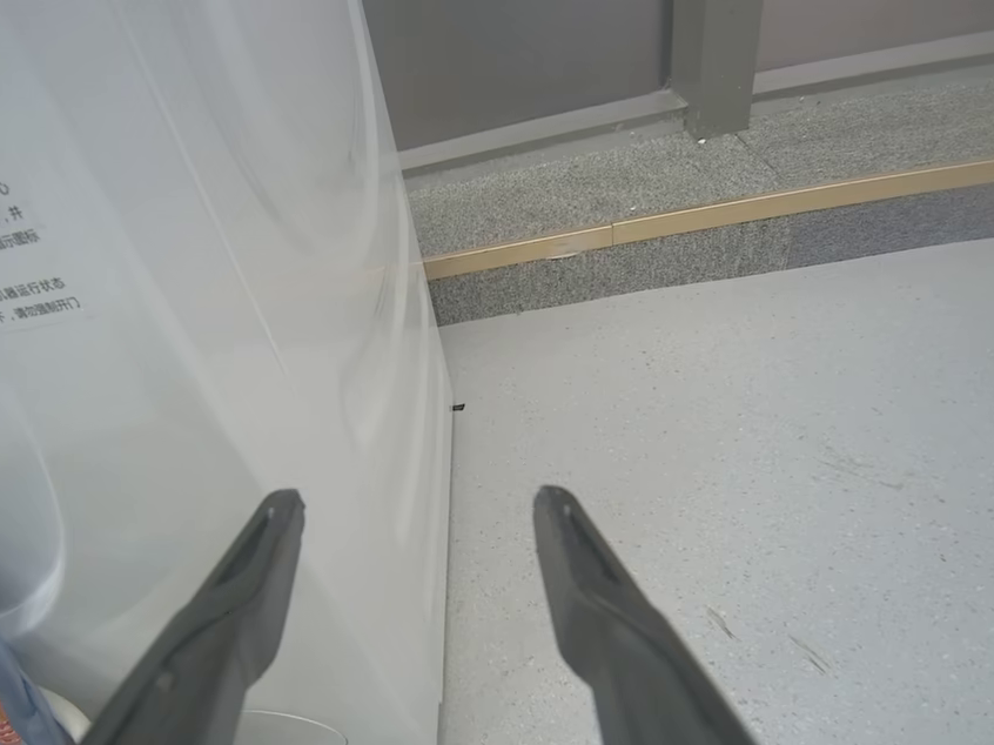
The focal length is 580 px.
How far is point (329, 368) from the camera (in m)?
0.31
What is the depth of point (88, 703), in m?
0.39
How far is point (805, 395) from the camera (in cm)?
67.9
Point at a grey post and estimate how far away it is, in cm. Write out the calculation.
Position in the image: (722, 45)
Edge pixels: (671, 69), (754, 69)
Size in the image = 754 − 671 = 83 px
Physical size ≈ 13.2 cm
Distance from the camera = focal length × physical size / size in the image = 580 × 13.2 / 83 = 92.2 cm
